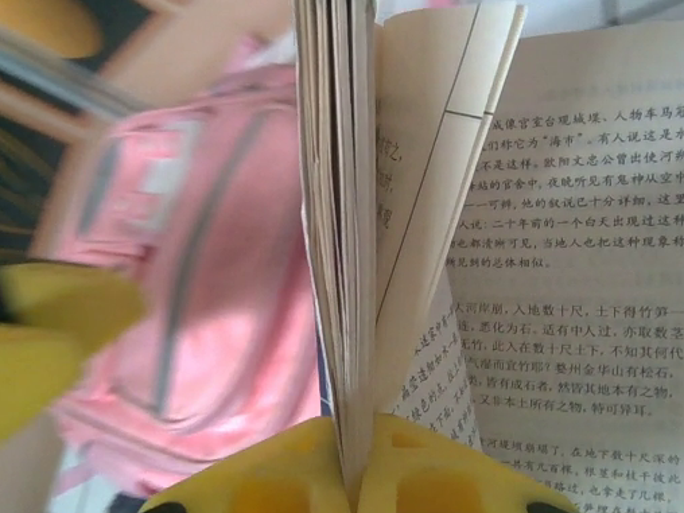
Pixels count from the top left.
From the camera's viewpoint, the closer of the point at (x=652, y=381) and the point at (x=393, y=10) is the point at (x=652, y=381).
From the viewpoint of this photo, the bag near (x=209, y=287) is 31.9 cm away.
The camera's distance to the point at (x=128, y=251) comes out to 43.5 cm.
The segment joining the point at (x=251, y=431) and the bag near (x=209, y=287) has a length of 8.7 cm.
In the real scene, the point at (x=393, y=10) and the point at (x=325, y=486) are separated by 49.8 cm, point to point.
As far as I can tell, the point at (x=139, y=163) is 47.8 cm from the camera.
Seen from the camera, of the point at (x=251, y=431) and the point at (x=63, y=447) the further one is the point at (x=63, y=447).
